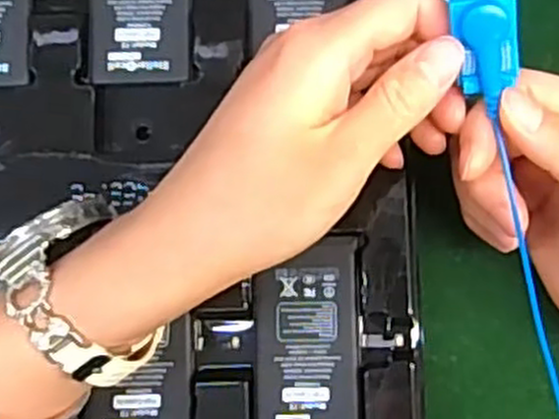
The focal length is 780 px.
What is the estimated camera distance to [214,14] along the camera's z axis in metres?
0.352

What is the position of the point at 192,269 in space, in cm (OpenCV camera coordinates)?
(-2.6, 1.9, 25.8)

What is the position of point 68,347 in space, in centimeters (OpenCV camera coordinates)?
(-6.7, 4.5, 27.3)

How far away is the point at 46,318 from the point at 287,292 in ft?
0.332

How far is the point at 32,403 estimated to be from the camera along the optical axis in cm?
29.3

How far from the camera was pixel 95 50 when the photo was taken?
0.355 m

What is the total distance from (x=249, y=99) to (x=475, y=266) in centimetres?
14.8

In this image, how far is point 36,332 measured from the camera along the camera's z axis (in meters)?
0.271

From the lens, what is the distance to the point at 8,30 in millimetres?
363

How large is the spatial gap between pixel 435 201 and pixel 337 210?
10.3 cm

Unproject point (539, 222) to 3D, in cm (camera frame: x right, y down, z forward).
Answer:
(11.2, 0.6, 32.0)

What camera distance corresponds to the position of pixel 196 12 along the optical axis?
0.353 metres

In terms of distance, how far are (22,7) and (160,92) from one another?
0.238 ft

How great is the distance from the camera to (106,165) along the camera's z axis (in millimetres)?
355

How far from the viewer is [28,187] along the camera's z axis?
0.355 m

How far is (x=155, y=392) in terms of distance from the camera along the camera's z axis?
0.341 meters
